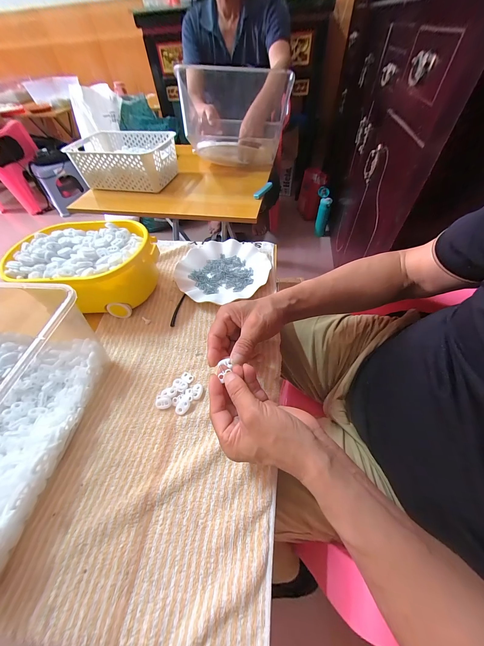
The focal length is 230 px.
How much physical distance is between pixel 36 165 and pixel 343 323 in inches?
90.99

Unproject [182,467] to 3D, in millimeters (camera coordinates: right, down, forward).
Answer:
(-71, 172, 273)

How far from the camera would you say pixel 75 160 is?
2.327 ft

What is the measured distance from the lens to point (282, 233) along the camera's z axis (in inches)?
61.62

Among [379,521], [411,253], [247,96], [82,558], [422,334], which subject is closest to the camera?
[379,521]

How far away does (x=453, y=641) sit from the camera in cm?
15.9

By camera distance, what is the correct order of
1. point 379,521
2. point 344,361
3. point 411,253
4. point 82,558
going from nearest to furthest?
point 379,521 < point 82,558 < point 411,253 < point 344,361

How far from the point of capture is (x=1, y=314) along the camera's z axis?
39.1 centimetres

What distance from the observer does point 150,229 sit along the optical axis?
1401 millimetres

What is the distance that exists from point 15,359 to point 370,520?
0.474 metres

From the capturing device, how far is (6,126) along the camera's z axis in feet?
4.700

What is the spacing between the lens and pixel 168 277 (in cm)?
48.9

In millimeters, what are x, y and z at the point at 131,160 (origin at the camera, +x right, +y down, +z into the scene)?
(-320, -470, 662)

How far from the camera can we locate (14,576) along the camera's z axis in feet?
0.749

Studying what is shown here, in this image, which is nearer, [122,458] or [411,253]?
[122,458]

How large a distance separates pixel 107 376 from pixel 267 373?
24.8 cm

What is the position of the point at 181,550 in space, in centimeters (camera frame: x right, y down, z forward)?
(-6.2, 23.3, 23.4)

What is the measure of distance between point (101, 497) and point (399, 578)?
29.5cm

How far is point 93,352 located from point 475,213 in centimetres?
51.8

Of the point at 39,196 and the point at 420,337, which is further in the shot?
the point at 39,196

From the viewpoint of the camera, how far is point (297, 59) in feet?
3.970

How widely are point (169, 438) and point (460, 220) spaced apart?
0.466 m

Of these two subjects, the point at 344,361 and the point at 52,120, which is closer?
the point at 344,361
